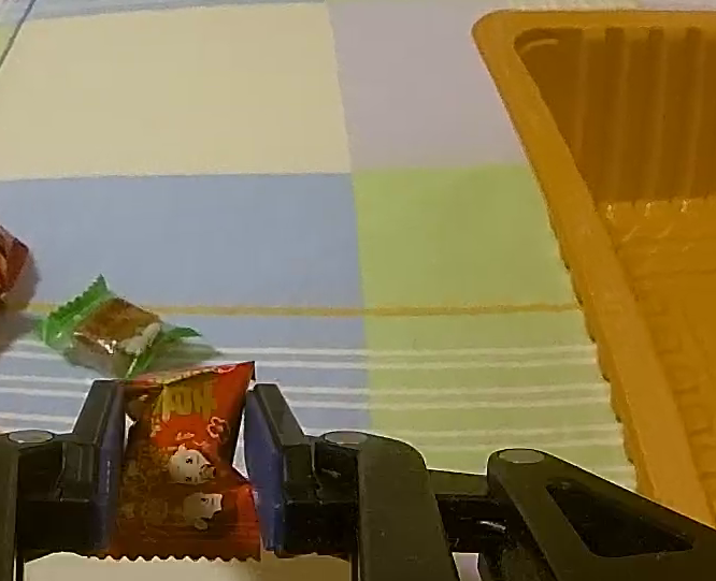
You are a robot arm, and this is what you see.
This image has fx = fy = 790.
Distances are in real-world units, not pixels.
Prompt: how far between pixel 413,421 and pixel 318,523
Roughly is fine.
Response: 13 centimetres

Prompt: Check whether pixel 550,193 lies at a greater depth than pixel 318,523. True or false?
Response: true

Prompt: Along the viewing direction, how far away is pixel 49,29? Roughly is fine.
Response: 39 centimetres

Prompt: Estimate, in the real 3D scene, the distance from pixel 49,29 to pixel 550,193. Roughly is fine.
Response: 31 centimetres

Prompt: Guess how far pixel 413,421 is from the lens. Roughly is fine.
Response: 23 centimetres

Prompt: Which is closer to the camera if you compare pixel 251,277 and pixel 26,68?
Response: pixel 251,277

